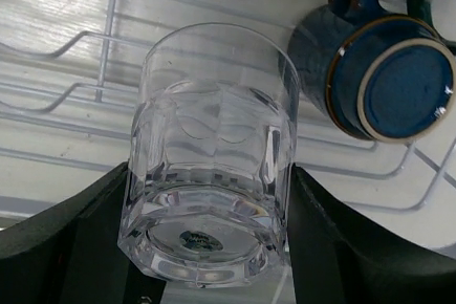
If this photo were flipped top to bottom, which half would the navy mug appear in, left or right?
right
With col = 1 - int(2 * x / width), which index would the navy mug get, column 0 or column 1?
column 0
